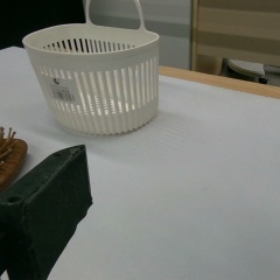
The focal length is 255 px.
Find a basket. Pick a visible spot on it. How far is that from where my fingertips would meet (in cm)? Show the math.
Where the fingertips would meet: pixel (196, 154), depth ~ 11.2 cm
Basket: pixel (95, 82), depth ~ 25.6 cm
Ahead = object depth - fingertip depth = 25.6 - 11.2 = 14.4 cm
Right of the fingertips ~ -9.1 cm
Down from the fingertips ~ -6.5 cm
Total distance = sqrt(ahead**2 + right**2 + down**2) = sqrt(14.4**2 + (-9.1)**2 + (-6.5)**2) = 18.2 cm
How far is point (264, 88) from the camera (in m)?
0.467
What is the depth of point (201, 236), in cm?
19.3
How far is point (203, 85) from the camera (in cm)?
42.3
